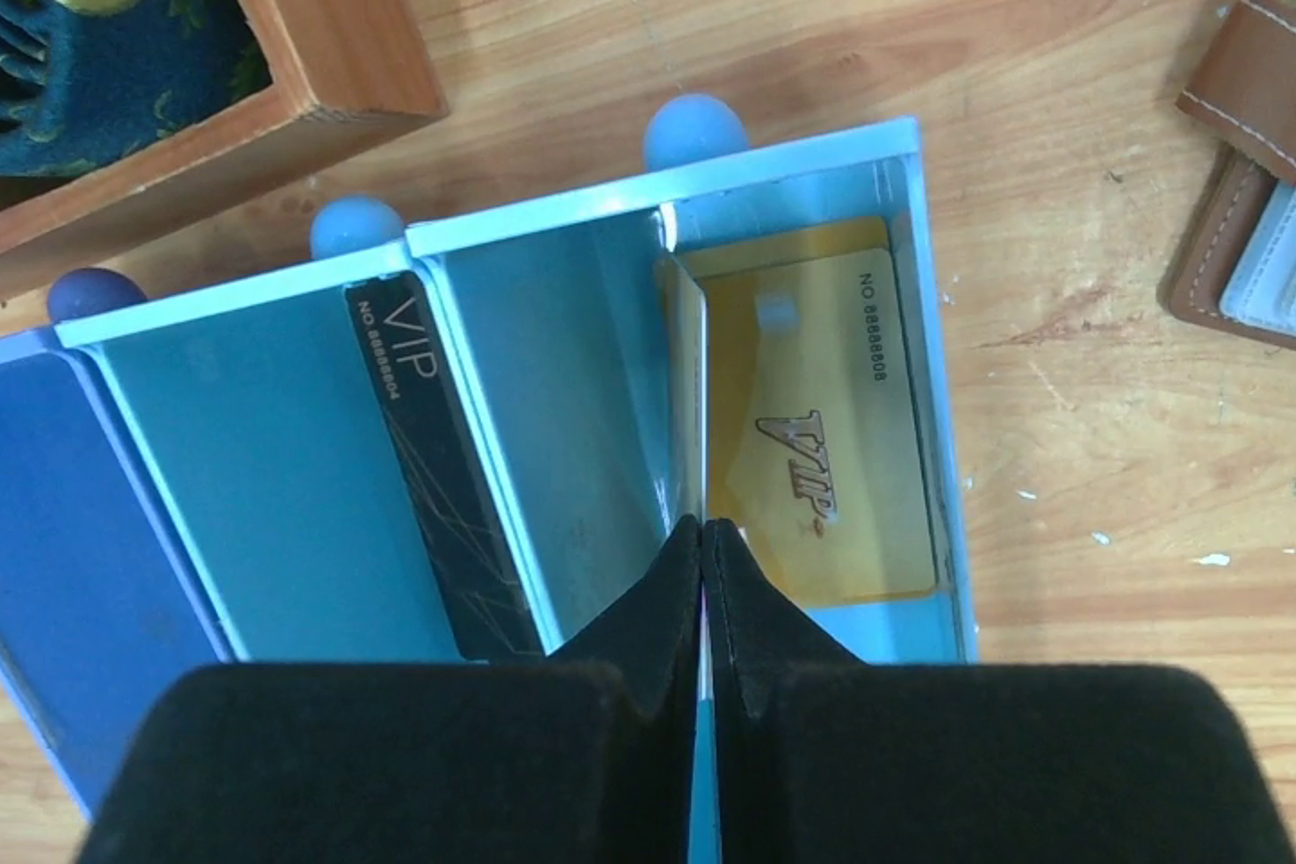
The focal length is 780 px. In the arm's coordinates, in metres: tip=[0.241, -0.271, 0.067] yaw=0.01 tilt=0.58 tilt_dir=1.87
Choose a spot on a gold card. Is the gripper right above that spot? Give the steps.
Gold card: pixel (818, 486)
Where the gripper would land: (748, 455)
Offset right in the image ≈ 0.018 m
Offset up in the image ≈ -0.007 m
Image right, in the arm's axes = (cos(yaw), sin(yaw)) = (cos(0.01), sin(0.01)) = (1.000, 0.010)
Image up, in the arm's axes = (-sin(yaw), cos(yaw)) = (-0.010, 1.000)
Move = offset right × image right + offset up × image up = 0.018 × (1.000, 0.010) + (-0.007) × (-0.010, 1.000) = (0.018, -0.007) m
Goal = tip + move = (0.241, -0.271) + (0.018, -0.007) = (0.259, -0.278) m
Length of the move = √(0.018² + (-0.007)²) = 0.019 m
Lined up (within 0.02 m)? 0.019 < 0.02, so yes
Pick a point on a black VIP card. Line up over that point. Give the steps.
Black VIP card: pixel (472, 567)
Where the gripper would land: (748, 455)
Offset right in the image ≈ -0.072 m
Offset up in the image ≈ -0.034 m
Image right, in the arm's axes = (cos(yaw), sin(yaw)) = (cos(0.01), sin(0.01)) = (1.000, 0.010)
Image up, in the arm's axes = (-sin(yaw), cos(yaw)) = (-0.010, 1.000)
Move = offset right × image right + offset up × image up = -0.072 × (1.000, 0.010) + (-0.034) × (-0.010, 1.000) = (-0.072, -0.035) m
Goal = tip + move = (0.241, -0.271) + (-0.072, -0.035) = (0.169, -0.306) m
Length of the move = √((-0.072)² + (-0.035)²) = 0.080 m
Lined up already (within 0.02 m)? 0.080 ≥ 0.02, so no
